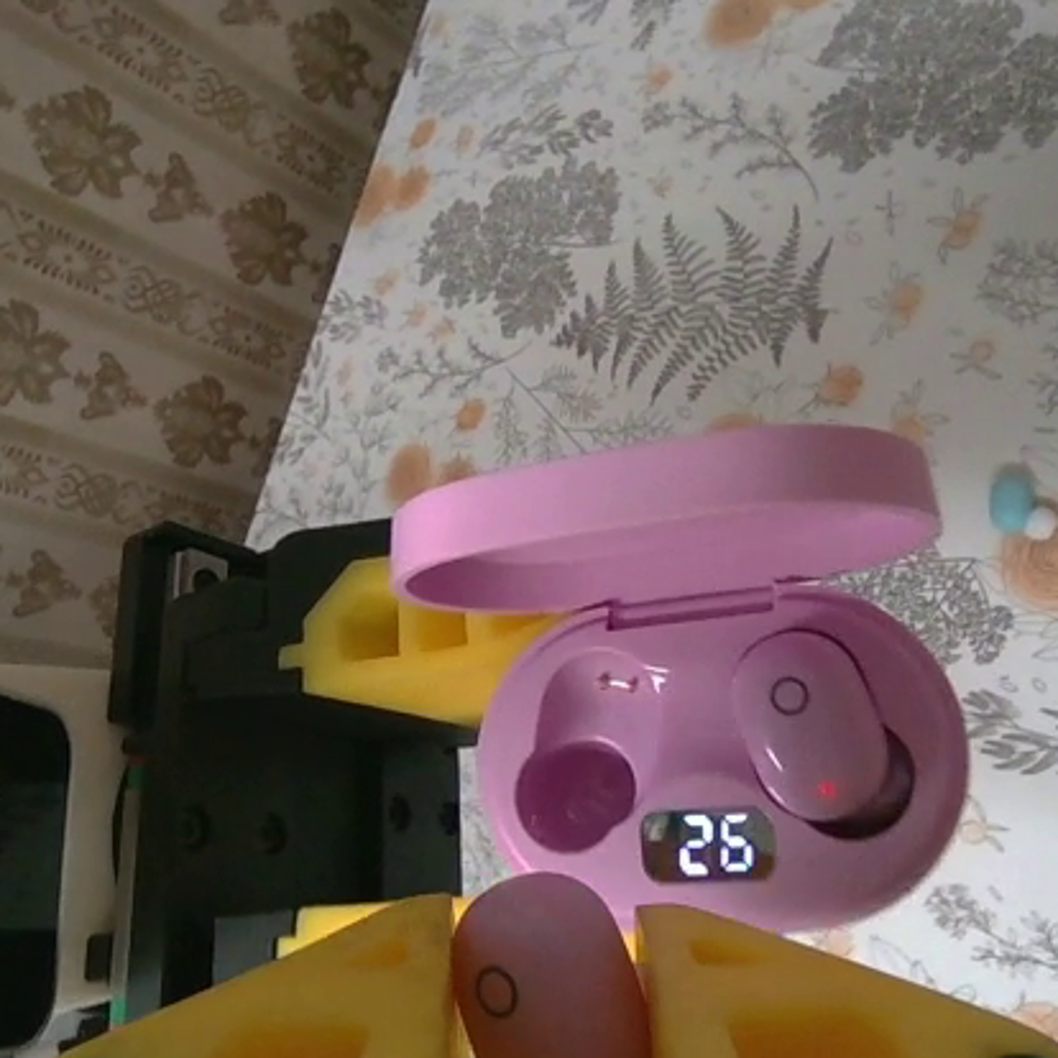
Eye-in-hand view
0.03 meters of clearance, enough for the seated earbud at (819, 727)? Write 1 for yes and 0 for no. 1
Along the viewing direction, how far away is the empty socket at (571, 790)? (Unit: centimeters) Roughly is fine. approx. 13 centimeters
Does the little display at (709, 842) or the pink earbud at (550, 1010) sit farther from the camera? the little display
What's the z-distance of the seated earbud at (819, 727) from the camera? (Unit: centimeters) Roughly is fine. approx. 11 centimeters
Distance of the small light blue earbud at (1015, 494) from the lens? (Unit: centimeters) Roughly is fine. approx. 37 centimeters
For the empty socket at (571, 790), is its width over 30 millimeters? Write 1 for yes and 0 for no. 0
